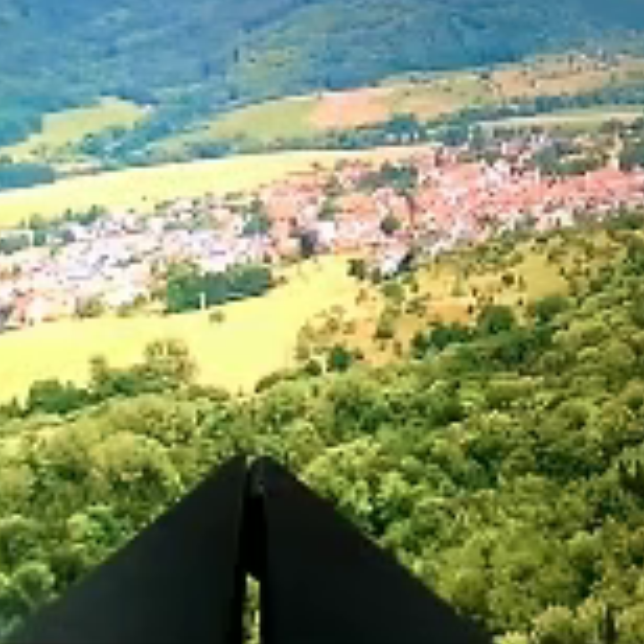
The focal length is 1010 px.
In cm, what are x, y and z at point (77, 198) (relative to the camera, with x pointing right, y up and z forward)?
(-10.3, 5.2, 41.7)

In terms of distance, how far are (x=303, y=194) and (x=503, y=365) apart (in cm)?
11.2

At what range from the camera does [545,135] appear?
1.502 feet

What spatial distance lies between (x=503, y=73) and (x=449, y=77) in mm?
25

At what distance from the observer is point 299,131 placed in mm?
440

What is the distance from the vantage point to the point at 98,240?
1.362 ft

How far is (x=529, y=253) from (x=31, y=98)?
0.738 ft

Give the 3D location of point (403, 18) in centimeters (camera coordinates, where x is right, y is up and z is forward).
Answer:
(3.7, 13.8, 45.9)

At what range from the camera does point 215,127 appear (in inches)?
17.08

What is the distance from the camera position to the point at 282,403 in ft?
1.345

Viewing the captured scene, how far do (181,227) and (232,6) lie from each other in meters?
0.106

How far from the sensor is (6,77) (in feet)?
1.387

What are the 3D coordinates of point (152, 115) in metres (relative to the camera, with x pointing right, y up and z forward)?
(-0.073, 0.090, 0.430)

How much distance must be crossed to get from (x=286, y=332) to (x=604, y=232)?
14.8 cm

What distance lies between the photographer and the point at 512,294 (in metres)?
0.437

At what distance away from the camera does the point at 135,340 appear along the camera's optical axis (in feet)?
1.338

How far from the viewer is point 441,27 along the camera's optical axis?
0.462m

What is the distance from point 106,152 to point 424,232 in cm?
14.1
